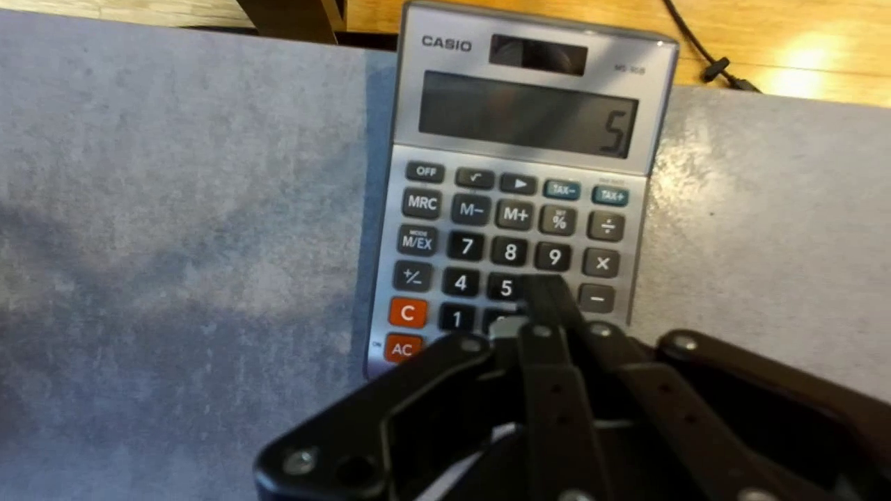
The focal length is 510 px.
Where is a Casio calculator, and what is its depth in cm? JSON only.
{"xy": [519, 161], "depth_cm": 19.7}
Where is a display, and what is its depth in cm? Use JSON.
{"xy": [525, 115], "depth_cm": 19.4}
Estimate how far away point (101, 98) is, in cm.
20.5
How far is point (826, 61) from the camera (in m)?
1.034
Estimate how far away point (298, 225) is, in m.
0.209
